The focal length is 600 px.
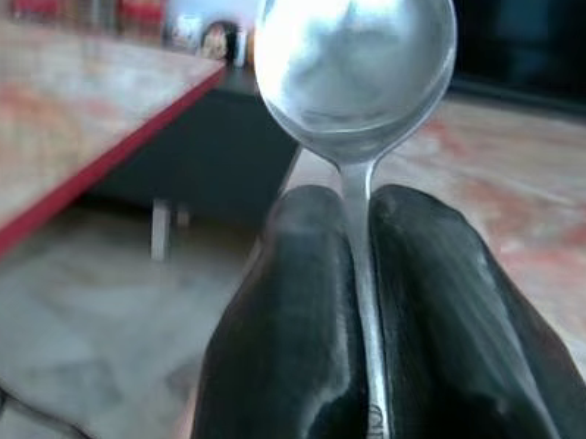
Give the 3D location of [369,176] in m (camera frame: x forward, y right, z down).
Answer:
(0.121, 0.015, -0.008)

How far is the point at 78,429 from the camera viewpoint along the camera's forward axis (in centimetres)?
99.4

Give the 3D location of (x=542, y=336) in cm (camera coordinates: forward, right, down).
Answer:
(6.6, 2.7, 1.3)

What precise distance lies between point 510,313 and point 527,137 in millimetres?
815

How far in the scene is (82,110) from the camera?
0.588 m

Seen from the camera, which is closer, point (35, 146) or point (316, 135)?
point (316, 135)

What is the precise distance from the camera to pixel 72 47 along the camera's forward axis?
2.852 feet

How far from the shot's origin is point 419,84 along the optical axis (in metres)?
0.123

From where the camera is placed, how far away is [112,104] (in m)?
0.627

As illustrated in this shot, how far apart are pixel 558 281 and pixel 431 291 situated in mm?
394

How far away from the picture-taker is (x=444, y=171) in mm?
609

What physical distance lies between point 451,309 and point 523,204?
20.57 inches

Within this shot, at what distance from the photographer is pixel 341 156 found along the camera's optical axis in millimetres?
121

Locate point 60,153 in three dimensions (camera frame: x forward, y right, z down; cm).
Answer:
(47.8, -18.7, -5.3)

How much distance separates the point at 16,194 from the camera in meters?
0.402

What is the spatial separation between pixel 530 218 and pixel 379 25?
443 mm

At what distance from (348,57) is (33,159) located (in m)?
0.399

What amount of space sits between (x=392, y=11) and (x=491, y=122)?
78.0 cm

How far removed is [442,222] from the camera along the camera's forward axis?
0.078m
